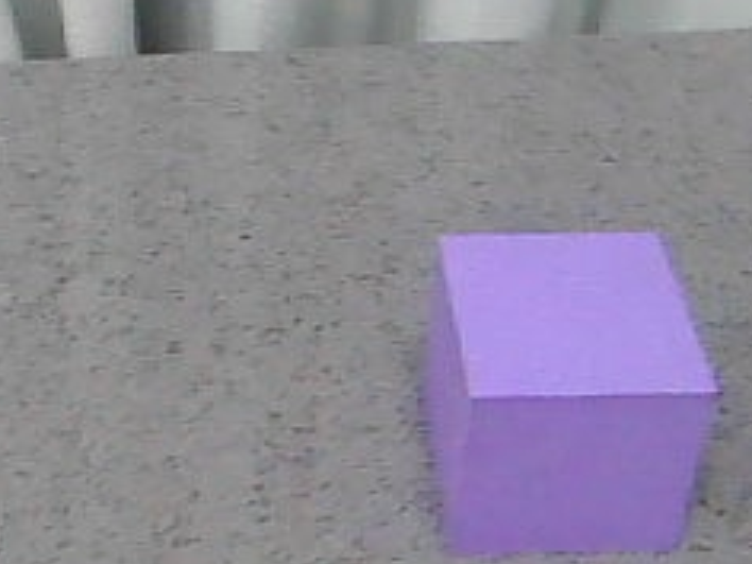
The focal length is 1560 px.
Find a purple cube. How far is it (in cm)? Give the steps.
Location: (571, 387)
Endpoints: (570, 234), (570, 549)
Apparent span = 549 - 234 = 315 px
True span ≈ 8.3 cm
Depth = focal length × true span / apparent span = 1560 × 8.3 / 315 = 41.1 cm
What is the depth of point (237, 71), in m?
0.594
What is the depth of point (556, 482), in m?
0.398
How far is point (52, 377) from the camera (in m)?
0.465
